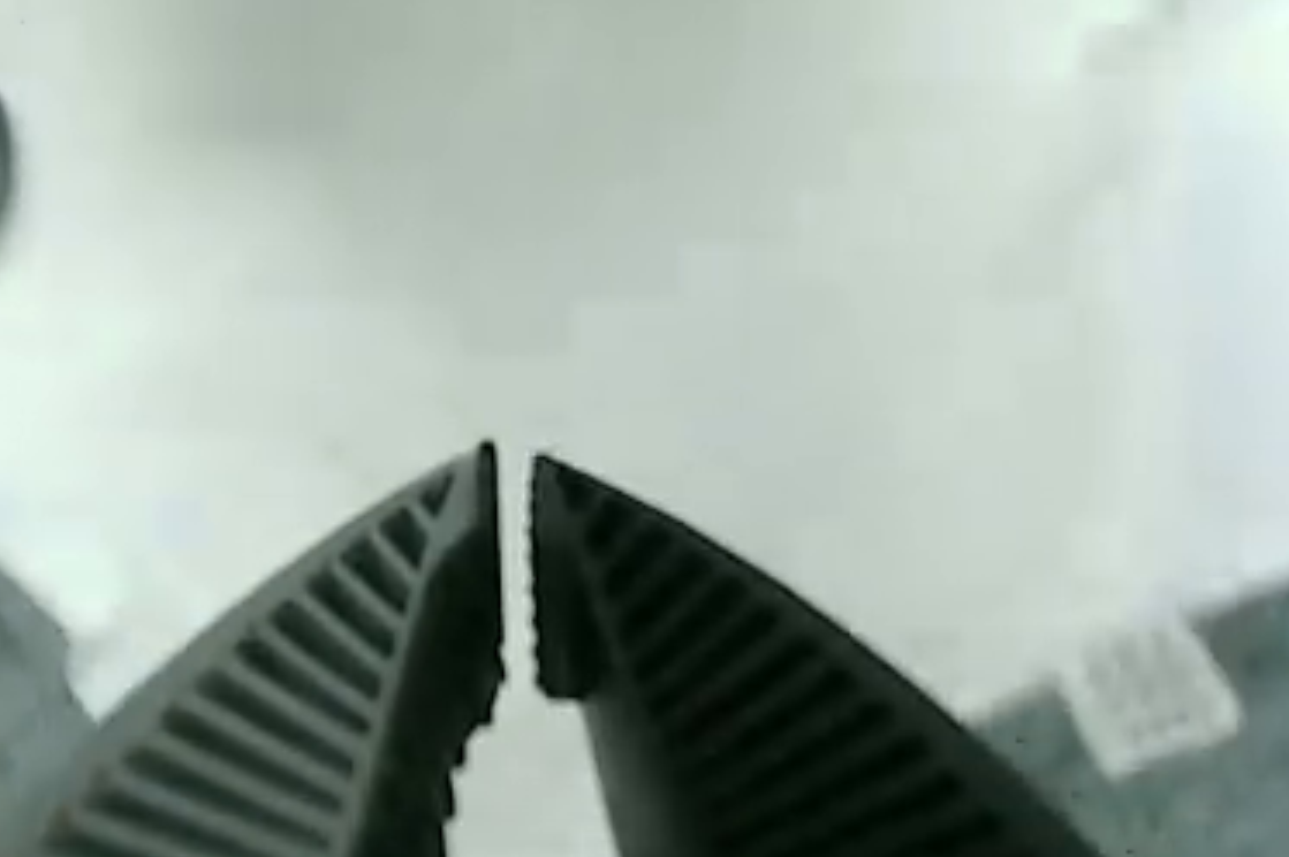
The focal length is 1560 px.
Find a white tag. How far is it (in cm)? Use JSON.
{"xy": [1149, 696], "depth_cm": 19.8}
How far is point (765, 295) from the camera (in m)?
0.18
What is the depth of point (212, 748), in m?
0.09
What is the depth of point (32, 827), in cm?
8.6
